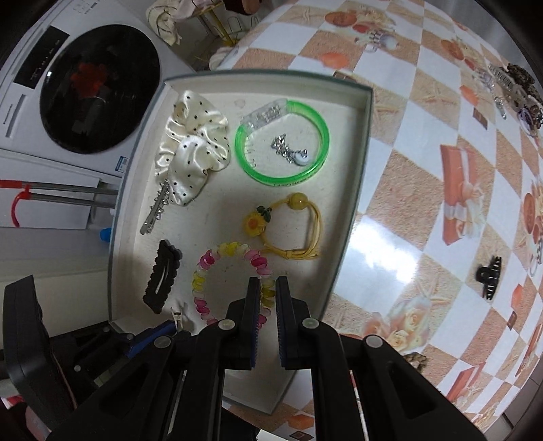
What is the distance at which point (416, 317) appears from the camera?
0.444ft

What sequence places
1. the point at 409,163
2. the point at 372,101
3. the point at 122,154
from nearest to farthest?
the point at 372,101
the point at 409,163
the point at 122,154

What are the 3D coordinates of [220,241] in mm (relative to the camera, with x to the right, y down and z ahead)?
(-39, 8, 175)

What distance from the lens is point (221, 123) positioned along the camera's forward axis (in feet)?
0.502

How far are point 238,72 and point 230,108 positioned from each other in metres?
0.039

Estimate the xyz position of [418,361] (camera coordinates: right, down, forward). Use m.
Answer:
(0.147, 0.125, 0.130)

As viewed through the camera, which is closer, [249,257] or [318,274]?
[249,257]

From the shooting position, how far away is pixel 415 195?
0.457ft

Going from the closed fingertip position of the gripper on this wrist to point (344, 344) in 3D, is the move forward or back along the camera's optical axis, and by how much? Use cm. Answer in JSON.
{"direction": "back", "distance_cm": 6.1}

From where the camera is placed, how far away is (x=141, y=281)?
8.02 inches

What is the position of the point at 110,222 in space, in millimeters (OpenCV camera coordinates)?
(-672, -41, 719)

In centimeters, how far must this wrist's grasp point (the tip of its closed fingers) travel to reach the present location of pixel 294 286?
3.9

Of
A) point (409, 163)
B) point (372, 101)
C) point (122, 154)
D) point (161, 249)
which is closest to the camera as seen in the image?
point (372, 101)

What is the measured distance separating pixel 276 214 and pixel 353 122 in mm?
104

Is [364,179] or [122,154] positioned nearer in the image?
[364,179]

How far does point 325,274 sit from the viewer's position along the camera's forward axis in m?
0.153

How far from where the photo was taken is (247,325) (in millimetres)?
79

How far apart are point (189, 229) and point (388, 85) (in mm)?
243

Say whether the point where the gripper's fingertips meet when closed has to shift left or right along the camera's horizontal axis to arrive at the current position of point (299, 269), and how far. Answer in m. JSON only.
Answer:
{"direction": "right", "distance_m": 0.025}

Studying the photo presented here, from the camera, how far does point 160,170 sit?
0.558 ft

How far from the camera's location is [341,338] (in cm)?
7.1

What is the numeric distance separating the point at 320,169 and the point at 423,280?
0.129 meters

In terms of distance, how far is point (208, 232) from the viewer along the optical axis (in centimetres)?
17.8

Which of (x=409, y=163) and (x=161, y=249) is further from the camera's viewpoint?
(x=161, y=249)

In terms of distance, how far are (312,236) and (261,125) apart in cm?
10.4

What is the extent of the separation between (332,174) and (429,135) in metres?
0.110

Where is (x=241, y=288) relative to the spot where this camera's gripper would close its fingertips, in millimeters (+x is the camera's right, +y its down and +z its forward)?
(-22, 11, 42)
